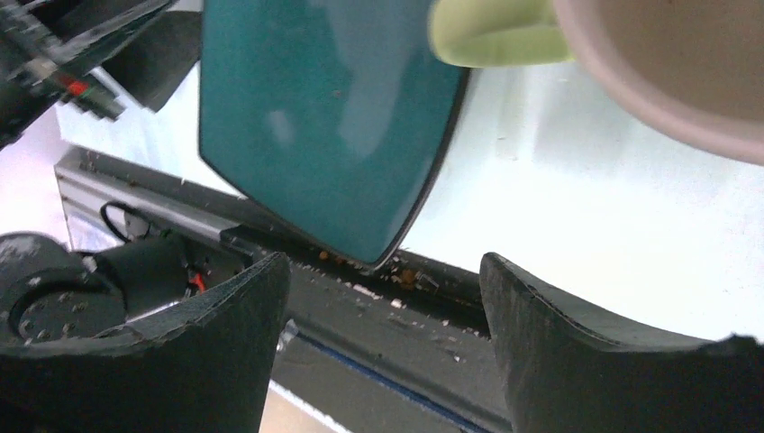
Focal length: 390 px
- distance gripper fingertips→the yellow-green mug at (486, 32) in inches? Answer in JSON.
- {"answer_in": 3.4}
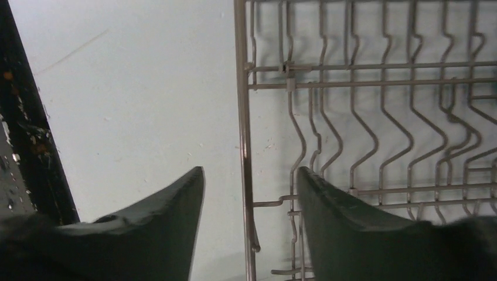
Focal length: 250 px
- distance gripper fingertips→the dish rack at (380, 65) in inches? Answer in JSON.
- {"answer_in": 6.5}
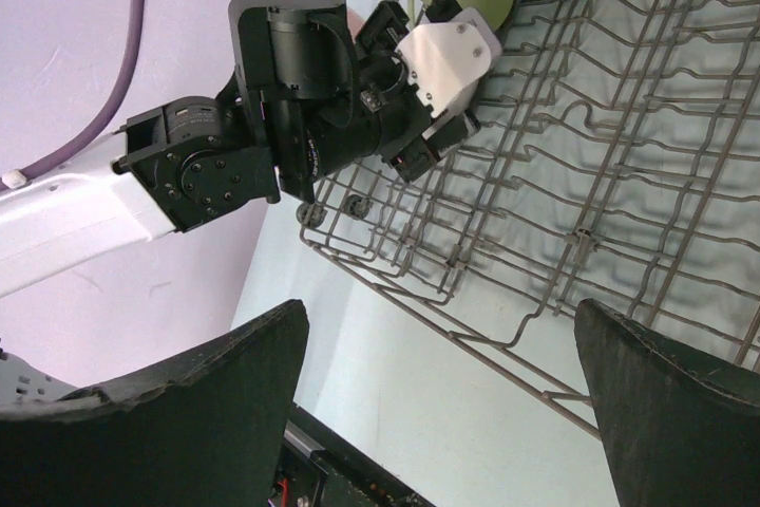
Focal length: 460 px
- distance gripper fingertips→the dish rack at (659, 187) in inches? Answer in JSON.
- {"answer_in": 10.2}
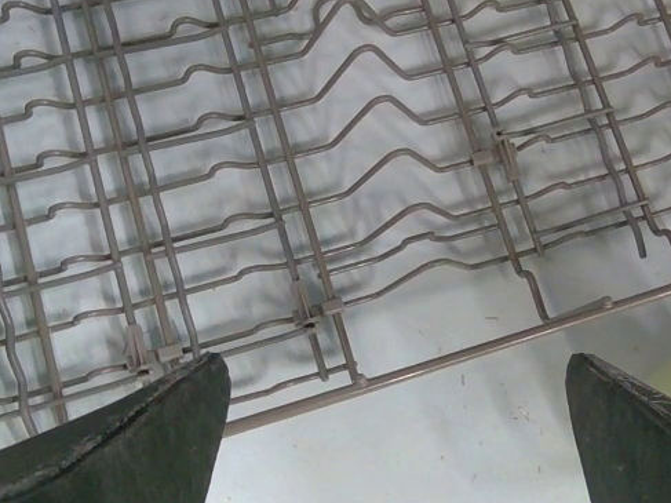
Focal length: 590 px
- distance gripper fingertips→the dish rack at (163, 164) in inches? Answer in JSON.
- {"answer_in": 8.9}
